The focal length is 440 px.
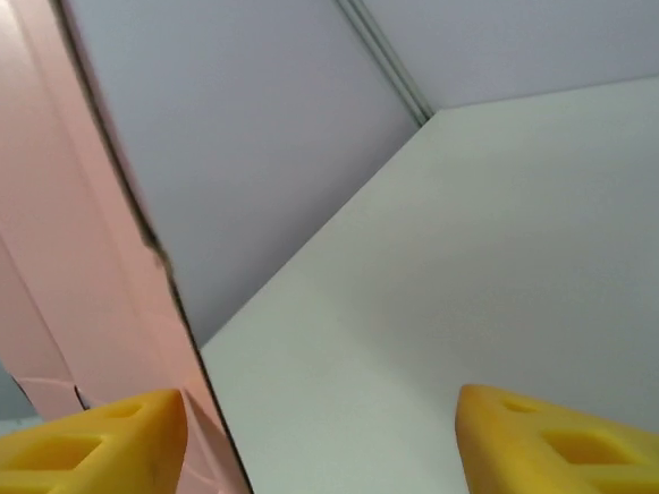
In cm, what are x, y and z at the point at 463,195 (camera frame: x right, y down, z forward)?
(18.0, -7.0, 60.1)

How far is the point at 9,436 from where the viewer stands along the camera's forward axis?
0.230 ft

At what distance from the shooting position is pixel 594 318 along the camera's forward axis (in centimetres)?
35.1

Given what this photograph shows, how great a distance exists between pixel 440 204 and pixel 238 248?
38.2 cm

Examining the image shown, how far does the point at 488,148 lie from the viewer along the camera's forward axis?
645 mm

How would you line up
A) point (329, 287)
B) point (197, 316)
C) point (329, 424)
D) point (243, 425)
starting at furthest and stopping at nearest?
point (197, 316), point (329, 287), point (243, 425), point (329, 424)

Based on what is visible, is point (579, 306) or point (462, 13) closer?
point (579, 306)

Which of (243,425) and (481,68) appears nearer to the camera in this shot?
(243,425)

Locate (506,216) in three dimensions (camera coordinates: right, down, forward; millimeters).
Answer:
(203, -35, 512)

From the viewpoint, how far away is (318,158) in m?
0.84

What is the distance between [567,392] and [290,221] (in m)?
0.60

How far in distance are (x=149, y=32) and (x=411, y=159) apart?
47.8cm

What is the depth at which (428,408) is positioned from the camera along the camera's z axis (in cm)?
39.0

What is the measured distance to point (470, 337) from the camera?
0.42 metres

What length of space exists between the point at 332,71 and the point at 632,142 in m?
0.51

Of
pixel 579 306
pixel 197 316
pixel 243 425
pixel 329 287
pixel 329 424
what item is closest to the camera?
pixel 579 306

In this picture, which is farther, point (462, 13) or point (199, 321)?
point (199, 321)

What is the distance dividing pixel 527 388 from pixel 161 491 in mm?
329

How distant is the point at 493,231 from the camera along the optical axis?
505 mm

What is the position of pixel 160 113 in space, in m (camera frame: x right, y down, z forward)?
(-0.278, -0.219, 0.715)

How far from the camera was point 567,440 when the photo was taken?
0.07 metres

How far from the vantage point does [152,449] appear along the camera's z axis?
3.03 inches

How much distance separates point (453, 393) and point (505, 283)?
0.12m
